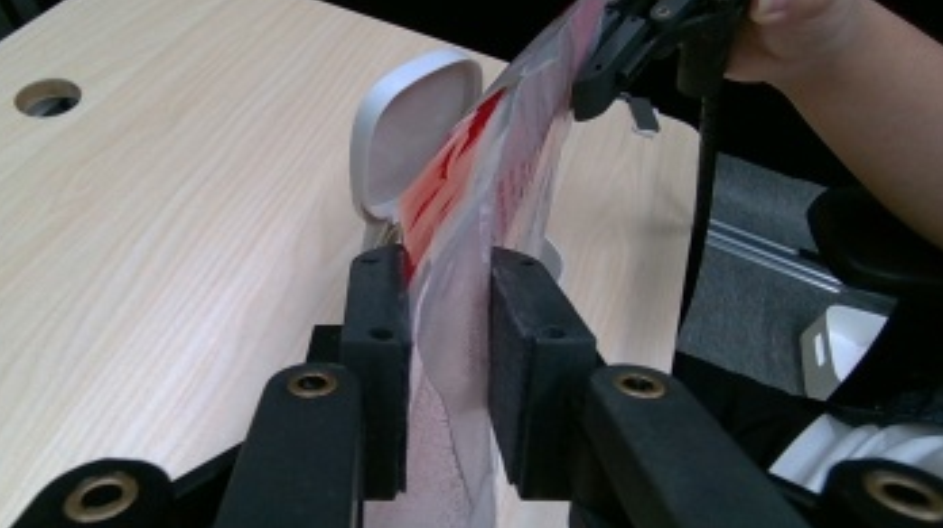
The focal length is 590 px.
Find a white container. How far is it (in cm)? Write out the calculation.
Pixel: (841, 334)
Edges: (804, 378), (861, 312)
Apparent size = sqrt((861 - 804)**2 + (378 - 312)**2) = 87 px
Real size ~ 17.2 cm
Depth = focal length * real size / apparent size = 590 * 17.2 / 87 = 116.6 cm
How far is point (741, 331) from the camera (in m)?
1.17
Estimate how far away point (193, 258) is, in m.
0.40
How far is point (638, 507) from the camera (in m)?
0.06
